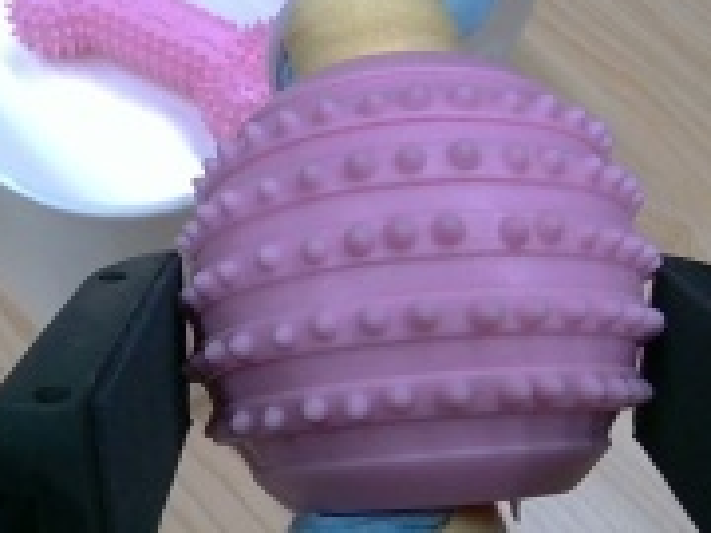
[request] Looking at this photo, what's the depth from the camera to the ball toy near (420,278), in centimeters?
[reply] 8.4
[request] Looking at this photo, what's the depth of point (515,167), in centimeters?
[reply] 8.7
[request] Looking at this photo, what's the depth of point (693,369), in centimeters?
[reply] 8.9
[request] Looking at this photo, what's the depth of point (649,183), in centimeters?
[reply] 36.4
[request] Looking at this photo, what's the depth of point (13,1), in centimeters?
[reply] 32.5
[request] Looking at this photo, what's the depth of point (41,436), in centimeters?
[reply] 7.0
